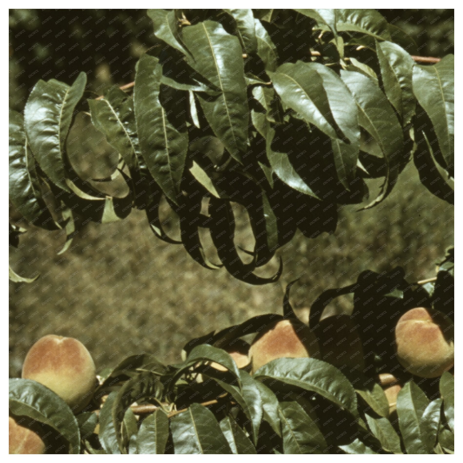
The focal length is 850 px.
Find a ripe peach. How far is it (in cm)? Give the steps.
Position in the image: (62, 368)
Opposite edges: (33, 344), (90, 394)
Apparent span = √((90 - 33)² + (394 - 344)²) = 76 px
True span ≈ 7.6 cm
Distance = focal length × true span / apparent span = 850 × 7.6 / 76 = 85.0 cm
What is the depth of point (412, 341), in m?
0.838
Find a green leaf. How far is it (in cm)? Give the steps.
Position in the image: (158, 129)
Opposite edges: (141, 57), (175, 202)
Apparent span = √((175 - 141)² + (202 - 57)²) = 149 px
True span ≈ 12.4 cm
Distance = focal length × true span / apparent span = 850 × 12.4 / 149 = 70.7 cm
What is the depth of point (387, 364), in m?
0.880
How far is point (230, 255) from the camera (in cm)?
82.4
